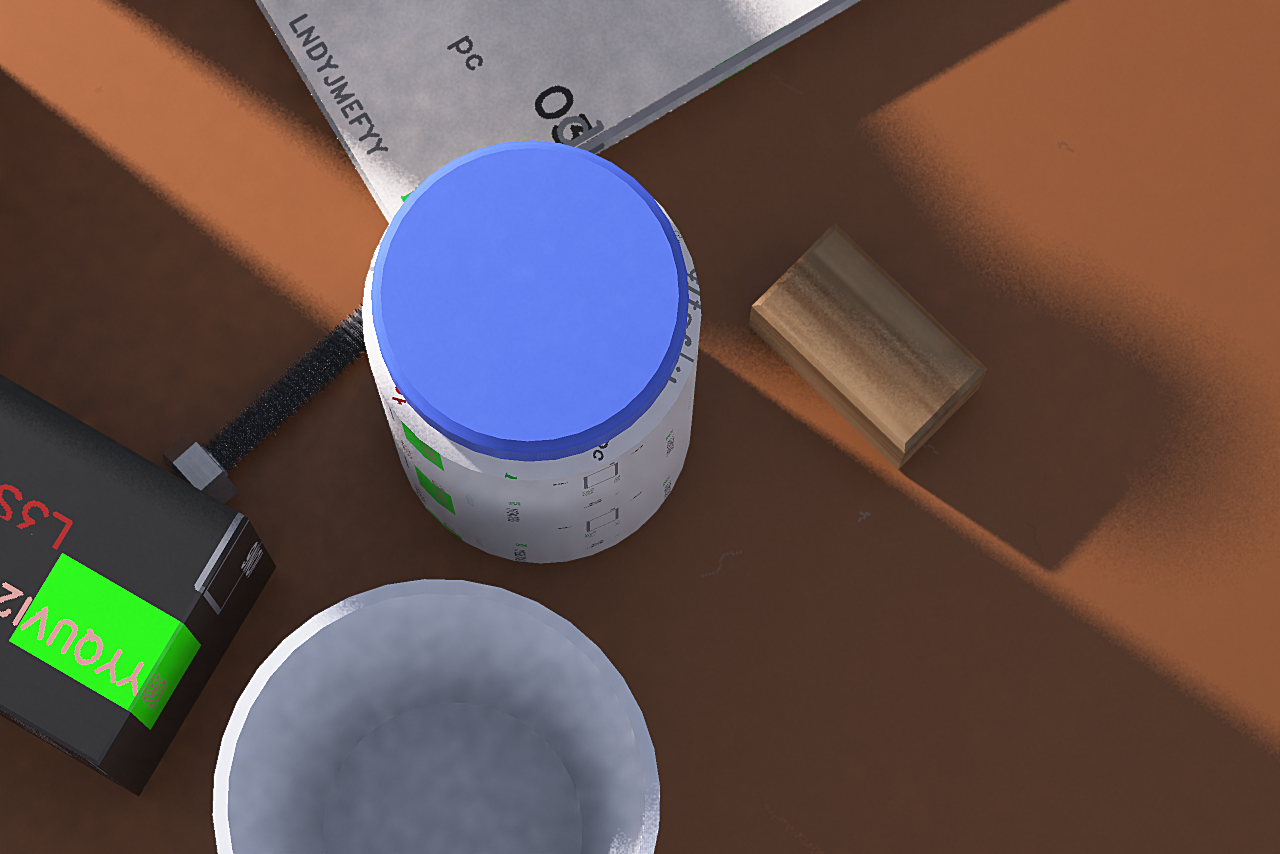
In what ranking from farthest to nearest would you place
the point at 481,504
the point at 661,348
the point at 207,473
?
the point at 207,473 → the point at 481,504 → the point at 661,348

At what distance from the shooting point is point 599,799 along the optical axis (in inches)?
39.18

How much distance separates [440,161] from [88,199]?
8.4cm

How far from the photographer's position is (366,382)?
1.042 m

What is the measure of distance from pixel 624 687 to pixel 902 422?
0.110 m

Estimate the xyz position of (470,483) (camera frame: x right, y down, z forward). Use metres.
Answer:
(-0.034, 0.011, 0.926)

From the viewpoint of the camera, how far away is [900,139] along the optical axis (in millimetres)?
1052

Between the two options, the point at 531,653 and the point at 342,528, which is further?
the point at 342,528

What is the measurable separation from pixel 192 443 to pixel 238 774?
0.108 meters

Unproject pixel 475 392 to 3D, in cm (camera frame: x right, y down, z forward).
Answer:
(-3.2, -0.7, 88.8)

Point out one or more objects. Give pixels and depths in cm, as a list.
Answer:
- bolt (266,413): 102.8 cm
- jar (535,349): 88.9 cm

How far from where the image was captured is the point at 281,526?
1037 mm

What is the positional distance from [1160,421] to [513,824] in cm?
17.4

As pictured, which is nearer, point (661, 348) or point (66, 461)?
point (661, 348)

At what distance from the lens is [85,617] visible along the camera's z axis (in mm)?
951

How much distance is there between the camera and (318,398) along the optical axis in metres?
1.042

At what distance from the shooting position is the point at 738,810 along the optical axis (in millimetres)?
1027

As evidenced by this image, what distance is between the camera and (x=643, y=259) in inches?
35.12
